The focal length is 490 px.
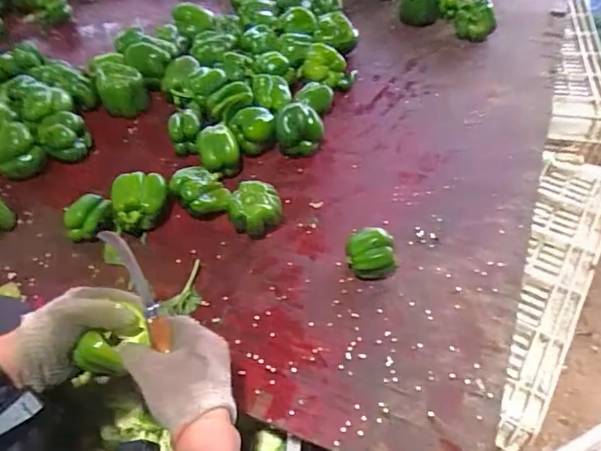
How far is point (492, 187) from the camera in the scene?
742mm

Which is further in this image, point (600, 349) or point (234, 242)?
point (600, 349)

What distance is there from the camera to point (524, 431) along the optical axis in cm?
53.9

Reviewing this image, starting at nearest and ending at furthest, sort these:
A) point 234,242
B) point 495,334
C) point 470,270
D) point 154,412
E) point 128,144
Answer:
point 154,412, point 495,334, point 470,270, point 234,242, point 128,144

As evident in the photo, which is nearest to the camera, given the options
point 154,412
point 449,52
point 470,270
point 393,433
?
point 154,412

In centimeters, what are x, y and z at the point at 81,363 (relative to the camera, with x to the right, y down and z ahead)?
(-21.5, 13.6, 47.7)

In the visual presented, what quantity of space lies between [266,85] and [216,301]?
0.392 m

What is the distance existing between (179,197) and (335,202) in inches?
9.24

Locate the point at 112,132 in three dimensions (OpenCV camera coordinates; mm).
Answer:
(-339, -167, 876)

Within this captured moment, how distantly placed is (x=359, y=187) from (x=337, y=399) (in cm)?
33.1

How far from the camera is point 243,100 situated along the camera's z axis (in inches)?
31.93

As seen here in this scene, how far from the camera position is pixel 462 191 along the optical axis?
740mm

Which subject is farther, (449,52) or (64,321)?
(449,52)

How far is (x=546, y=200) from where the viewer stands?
0.747 m

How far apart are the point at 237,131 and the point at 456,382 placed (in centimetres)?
50.0

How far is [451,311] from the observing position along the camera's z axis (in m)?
0.615

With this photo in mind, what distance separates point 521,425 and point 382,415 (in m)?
0.155

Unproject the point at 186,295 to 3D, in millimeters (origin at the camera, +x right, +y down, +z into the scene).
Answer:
(-153, 94, 649)

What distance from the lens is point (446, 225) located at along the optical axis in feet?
2.275

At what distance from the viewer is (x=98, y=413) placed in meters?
0.668

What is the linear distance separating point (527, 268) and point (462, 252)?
0.319ft

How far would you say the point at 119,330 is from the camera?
19.71 inches
